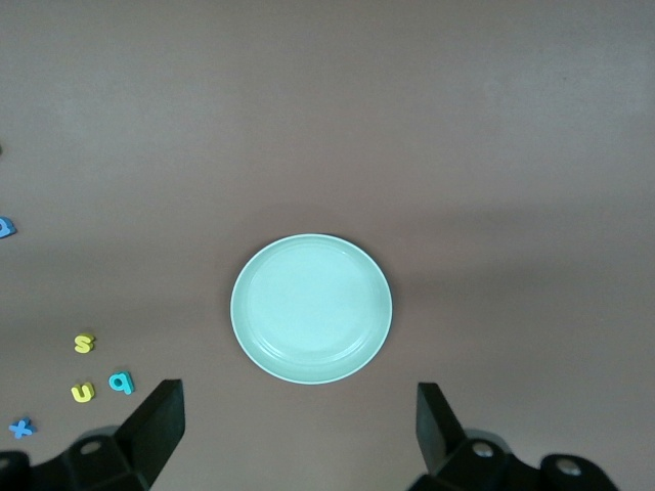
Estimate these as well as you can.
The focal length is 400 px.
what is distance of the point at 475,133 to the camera 464 millimeters
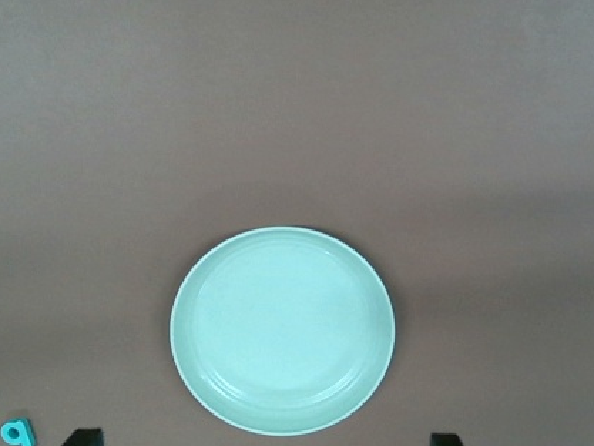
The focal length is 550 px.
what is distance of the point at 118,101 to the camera 470 millimeters
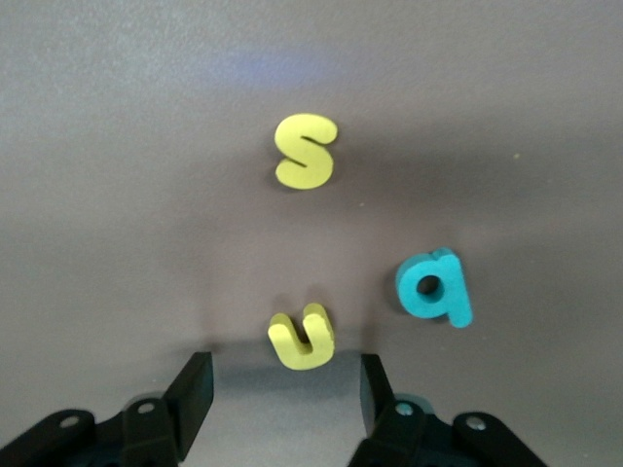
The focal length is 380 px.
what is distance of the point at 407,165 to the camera 132 millimeters
